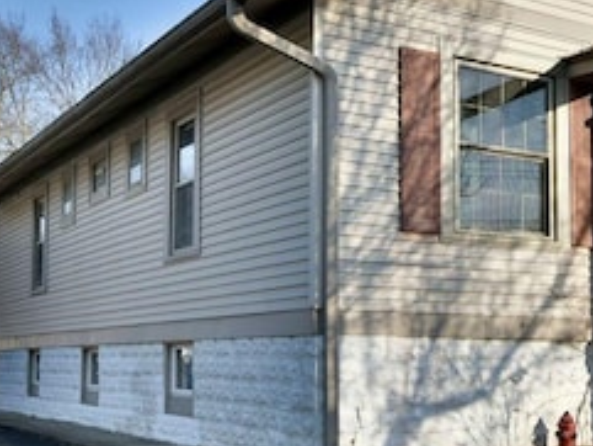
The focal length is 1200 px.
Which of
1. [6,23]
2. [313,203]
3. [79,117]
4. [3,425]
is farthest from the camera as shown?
[6,23]

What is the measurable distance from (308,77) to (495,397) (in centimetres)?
321

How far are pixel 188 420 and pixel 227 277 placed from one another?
1768mm

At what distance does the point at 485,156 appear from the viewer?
1066 cm

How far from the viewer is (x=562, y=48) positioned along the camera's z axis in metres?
11.0

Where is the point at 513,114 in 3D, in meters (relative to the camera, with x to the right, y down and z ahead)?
(1.97, -0.98, 10.81)

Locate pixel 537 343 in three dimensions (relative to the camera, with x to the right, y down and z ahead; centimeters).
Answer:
(215, 108, 1068)

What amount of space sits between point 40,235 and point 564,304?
1106 centimetres

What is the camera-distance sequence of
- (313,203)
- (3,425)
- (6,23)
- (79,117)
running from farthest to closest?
1. (6,23)
2. (3,425)
3. (79,117)
4. (313,203)

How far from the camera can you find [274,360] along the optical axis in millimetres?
10473

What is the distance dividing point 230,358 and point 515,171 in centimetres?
317

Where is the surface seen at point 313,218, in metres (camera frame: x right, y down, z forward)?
(0.15, -0.04, 9.80)

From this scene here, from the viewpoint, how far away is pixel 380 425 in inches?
387

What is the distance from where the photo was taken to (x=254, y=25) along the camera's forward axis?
970cm

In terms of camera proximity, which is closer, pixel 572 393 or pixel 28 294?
pixel 572 393

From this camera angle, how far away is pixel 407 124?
1019cm

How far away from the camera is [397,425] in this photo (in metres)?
9.93

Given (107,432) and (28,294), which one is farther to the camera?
(28,294)

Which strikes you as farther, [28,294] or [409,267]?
[28,294]

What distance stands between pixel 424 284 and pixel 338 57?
2.04 metres

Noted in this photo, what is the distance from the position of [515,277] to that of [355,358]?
5.85ft

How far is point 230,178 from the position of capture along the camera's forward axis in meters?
11.7

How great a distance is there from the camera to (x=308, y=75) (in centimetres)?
993
